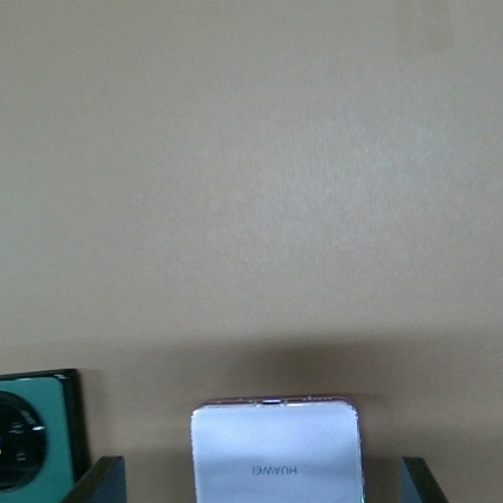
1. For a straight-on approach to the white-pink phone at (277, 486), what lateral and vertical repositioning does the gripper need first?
right: 0.4 cm, then down: 1.8 cm
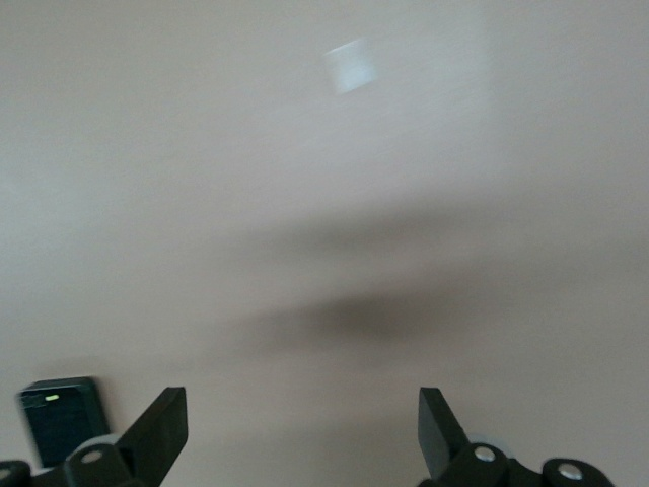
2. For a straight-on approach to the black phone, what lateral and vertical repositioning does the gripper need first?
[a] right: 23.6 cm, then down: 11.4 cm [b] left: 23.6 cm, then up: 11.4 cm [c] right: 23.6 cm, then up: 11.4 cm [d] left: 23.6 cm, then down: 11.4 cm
[d] left: 23.6 cm, then down: 11.4 cm
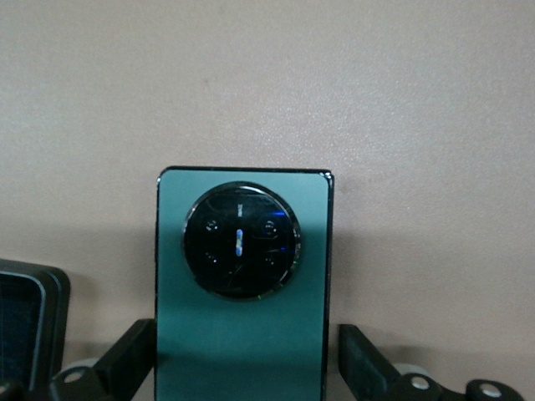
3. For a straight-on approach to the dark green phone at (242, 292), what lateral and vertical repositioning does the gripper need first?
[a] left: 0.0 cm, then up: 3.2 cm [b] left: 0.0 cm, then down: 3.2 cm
[a] left: 0.0 cm, then up: 3.2 cm
